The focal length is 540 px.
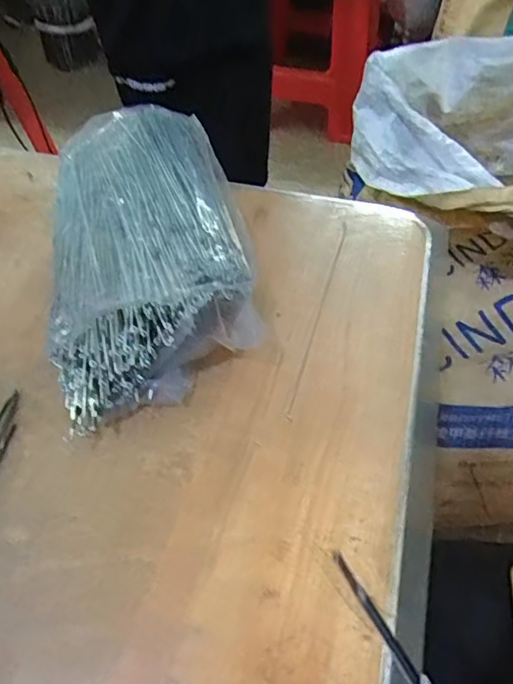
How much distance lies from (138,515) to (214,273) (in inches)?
5.17

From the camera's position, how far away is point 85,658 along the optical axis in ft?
0.738

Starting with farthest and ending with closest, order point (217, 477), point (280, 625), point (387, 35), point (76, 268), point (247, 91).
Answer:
point (387, 35) > point (247, 91) > point (76, 268) > point (217, 477) > point (280, 625)

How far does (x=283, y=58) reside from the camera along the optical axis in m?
1.737

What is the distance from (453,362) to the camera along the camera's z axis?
57.8 centimetres

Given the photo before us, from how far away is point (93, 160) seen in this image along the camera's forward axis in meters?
0.380

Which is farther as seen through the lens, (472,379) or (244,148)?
(244,148)

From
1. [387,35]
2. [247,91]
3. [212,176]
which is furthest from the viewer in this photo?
[387,35]

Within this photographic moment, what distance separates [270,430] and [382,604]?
9.8 cm

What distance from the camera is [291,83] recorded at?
5.080 ft

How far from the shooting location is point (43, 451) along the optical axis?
28.3cm

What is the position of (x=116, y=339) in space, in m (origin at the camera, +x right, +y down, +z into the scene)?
(-0.073, -0.001, 0.283)

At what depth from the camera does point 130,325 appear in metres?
0.285

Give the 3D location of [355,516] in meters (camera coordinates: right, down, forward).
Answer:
(0.048, 0.085, 0.262)

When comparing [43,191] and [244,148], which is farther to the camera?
[244,148]

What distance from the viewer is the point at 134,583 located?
24.3cm

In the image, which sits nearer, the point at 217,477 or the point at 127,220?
the point at 217,477

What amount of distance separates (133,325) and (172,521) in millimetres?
101

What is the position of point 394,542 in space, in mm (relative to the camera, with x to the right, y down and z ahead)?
(64, 94, 253)

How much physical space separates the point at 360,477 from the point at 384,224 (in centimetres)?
19.4

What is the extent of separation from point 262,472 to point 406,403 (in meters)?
0.090

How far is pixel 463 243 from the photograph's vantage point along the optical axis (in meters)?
0.512

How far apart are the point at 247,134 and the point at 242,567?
62.5cm
